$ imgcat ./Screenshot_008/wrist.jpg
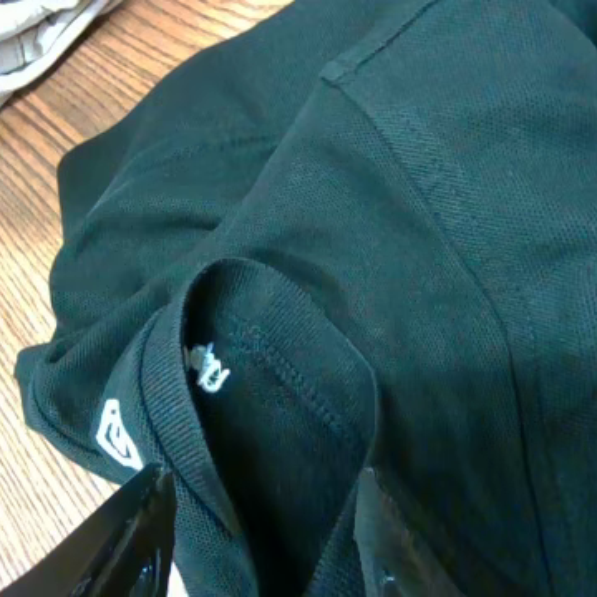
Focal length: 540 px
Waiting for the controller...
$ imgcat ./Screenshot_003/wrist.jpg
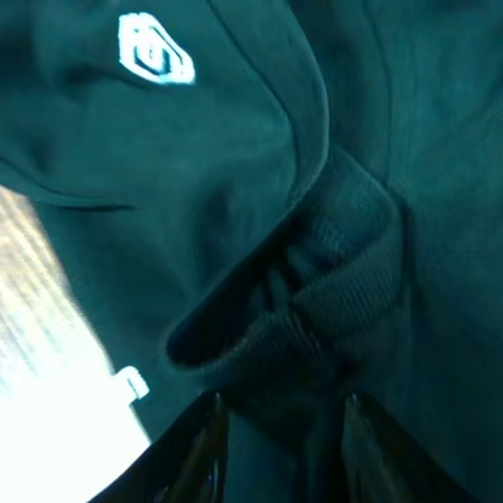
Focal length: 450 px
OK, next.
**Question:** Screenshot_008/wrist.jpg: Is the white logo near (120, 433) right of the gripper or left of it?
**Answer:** left

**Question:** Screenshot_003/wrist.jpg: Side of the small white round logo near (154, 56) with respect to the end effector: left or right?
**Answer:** left

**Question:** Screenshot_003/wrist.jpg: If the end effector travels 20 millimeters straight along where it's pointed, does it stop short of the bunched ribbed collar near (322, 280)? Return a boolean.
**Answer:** true

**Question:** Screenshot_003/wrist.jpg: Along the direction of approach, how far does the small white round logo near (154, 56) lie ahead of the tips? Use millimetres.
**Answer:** 58 millimeters

